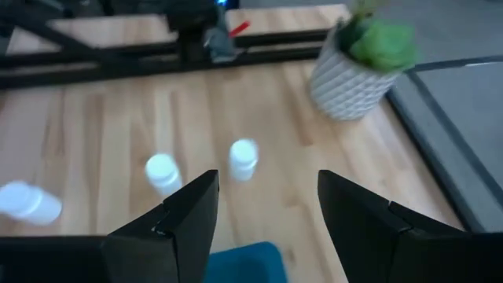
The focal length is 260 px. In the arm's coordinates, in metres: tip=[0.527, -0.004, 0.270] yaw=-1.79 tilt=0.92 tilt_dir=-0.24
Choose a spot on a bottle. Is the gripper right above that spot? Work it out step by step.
Bottle: pixel (28, 203)
Where the gripper would land: (252, 262)
Offset right in the image ≈ -0.275 m
Offset up in the image ≈ 0.052 m
Image right, in the arm's axes = (cos(yaw), sin(yaw)) = (cos(-1.79), sin(-1.79)) = (-0.217, -0.976)
Image up, in the arm's axes = (-sin(yaw), cos(yaw)) = (0.976, -0.217)
Move = offset right * image right + offset up * image up = -0.275 * (-0.217, -0.976) + 0.052 * (0.976, -0.217) = (0.110, 0.257) m
Target = tip + move = (0.527, -0.004) + (0.110, 0.257) = (0.637, 0.253) m
Length of the move = sqrt(0.110^2 + 0.257^2) = 0.280 m
Lined up (within 0.02 m)? 0.280 >= 0.02, so no
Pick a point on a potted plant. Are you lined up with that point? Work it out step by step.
Potted plant: pixel (367, 53)
Where the gripper would land: (252, 262)
Offset right in the image ≈ 0.163 m
Offset up in the image ≈ 0.263 m
Image right, in the arm's axes = (cos(yaw), sin(yaw)) = (cos(-1.79), sin(-1.79)) = (-0.217, -0.976)
Image up, in the arm's axes = (-sin(yaw), cos(yaw)) = (0.976, -0.217)
Move = offset right * image right + offset up * image up = 0.163 * (-0.217, -0.976) + 0.263 * (0.976, -0.217) = (0.221, -0.216) m
Target = tip + move = (0.527, -0.004) + (0.221, -0.216) = (0.748, -0.220) m
Length of the move = sqrt(0.221^2 + (-0.216)^2) = 0.309 m
Lined up (within 0.02 m)? 0.309 >= 0.02, so no
